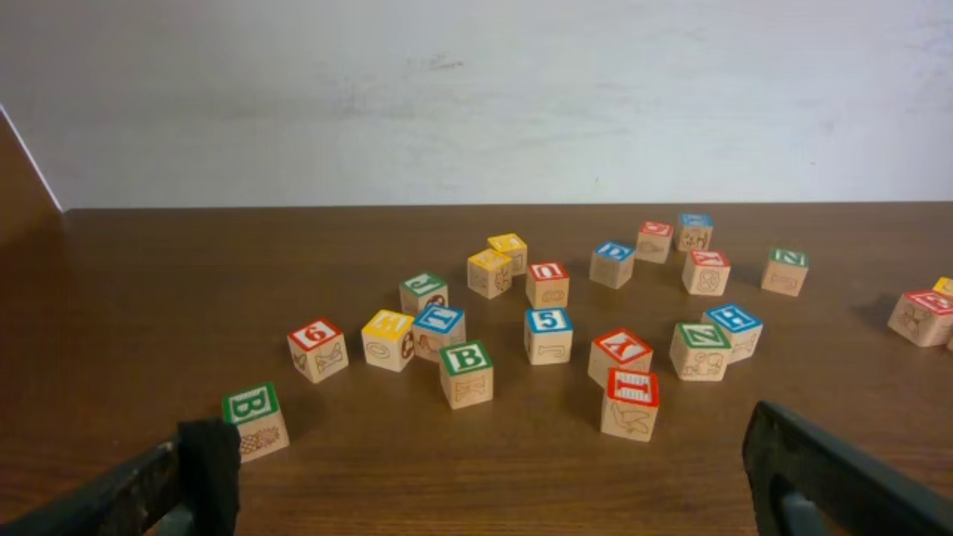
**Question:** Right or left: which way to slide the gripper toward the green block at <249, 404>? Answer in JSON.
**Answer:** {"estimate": "left"}

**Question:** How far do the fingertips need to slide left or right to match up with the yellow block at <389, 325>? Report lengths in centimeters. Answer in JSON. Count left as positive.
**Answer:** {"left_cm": 6.5}

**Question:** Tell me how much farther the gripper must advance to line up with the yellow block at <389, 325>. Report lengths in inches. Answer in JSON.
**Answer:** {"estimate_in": 9.2}

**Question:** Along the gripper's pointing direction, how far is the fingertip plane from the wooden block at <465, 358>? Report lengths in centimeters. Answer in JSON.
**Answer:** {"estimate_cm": 19.6}

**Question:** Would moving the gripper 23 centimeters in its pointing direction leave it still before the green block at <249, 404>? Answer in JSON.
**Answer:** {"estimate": false}

